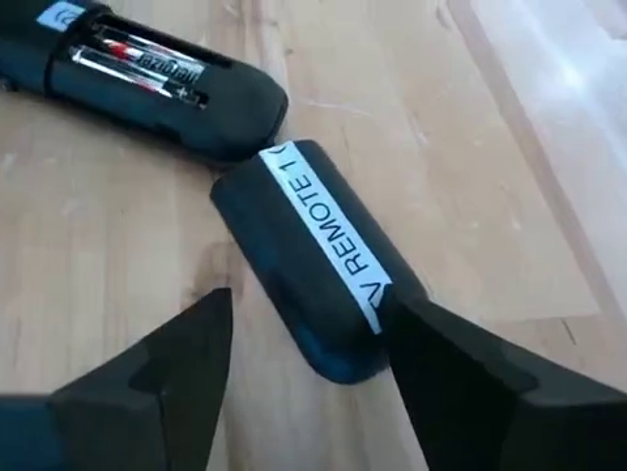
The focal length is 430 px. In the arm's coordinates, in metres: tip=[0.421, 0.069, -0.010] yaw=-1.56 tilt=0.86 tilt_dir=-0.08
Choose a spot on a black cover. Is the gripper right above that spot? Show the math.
Black cover: at (306, 262)
Where the gripper would land: (311, 308)
Gap right in the image: about -0.002 m
Gap up in the image: about 0.010 m
Image right, in the arm's axes = (cos(yaw), sin(yaw)) = (cos(-1.56), sin(-1.56)) = (0.011, -1.000)
Image up, in the arm's axes = (-sin(yaw), cos(yaw)) = (1.000, 0.011)
Move = gap right * image right + gap up * image up = -0.002 * (0.011, -1.000) + 0.010 * (1.000, 0.011) = (0.010, 0.002) m
New position = tip + move = (0.421, 0.069) + (0.010, 0.002) = (0.431, 0.071) m
Length of the move = sqrt(0.010^2 + 0.002^2) = 0.010 m
Lined up (within 0.02 m)? 0.010 < 0.02, so yes
